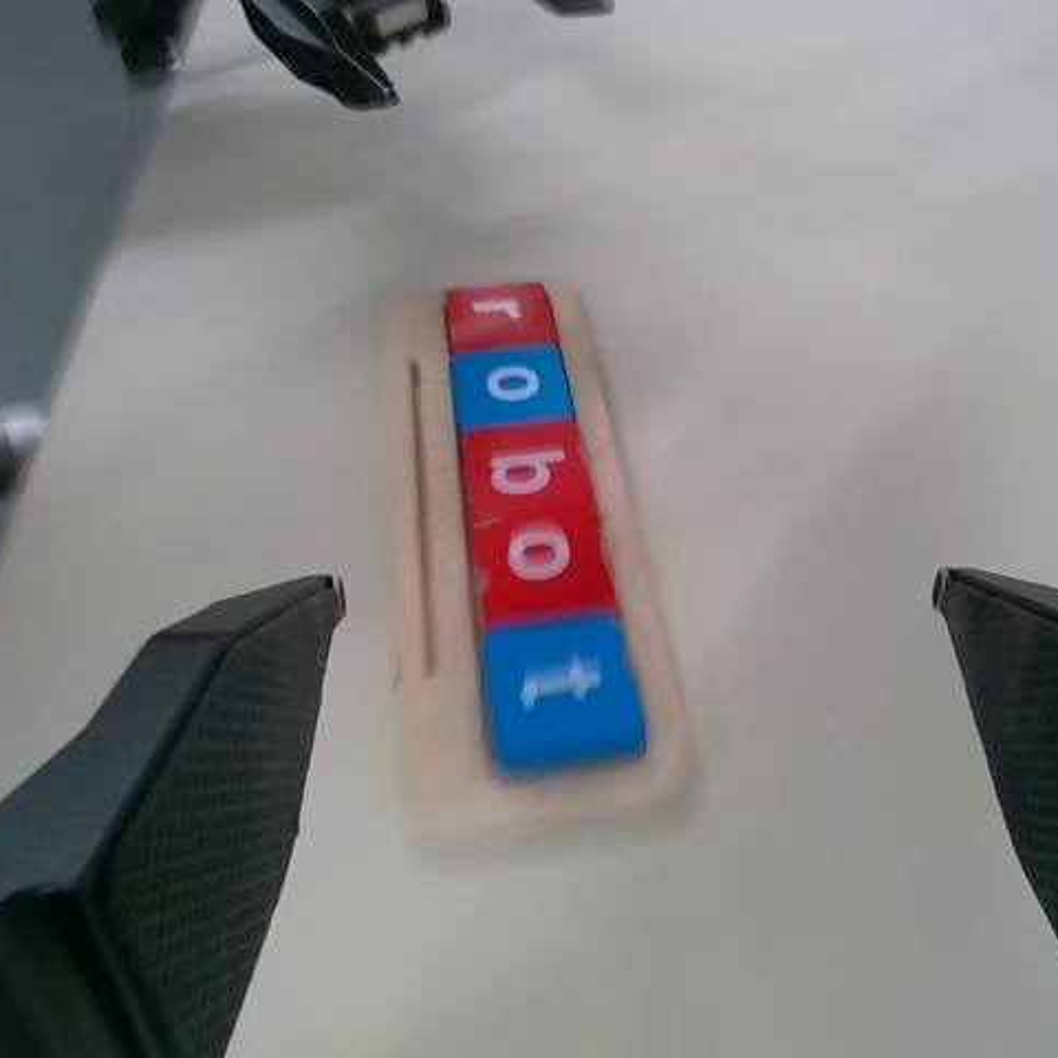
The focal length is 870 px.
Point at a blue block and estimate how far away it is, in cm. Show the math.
Position in the image: (558, 682)
Edges: (489, 705), (635, 684)
Apparent size = √((635 − 489)² + (705 − 684)²) = 148 px
Physical size ≈ 3.3 cm
Distance = focal length × physical size ÷ apparent size = 870 × 3.3 ÷ 148 = 19.4 cm
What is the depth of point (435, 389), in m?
0.26
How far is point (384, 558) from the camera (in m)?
0.22
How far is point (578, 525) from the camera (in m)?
0.22
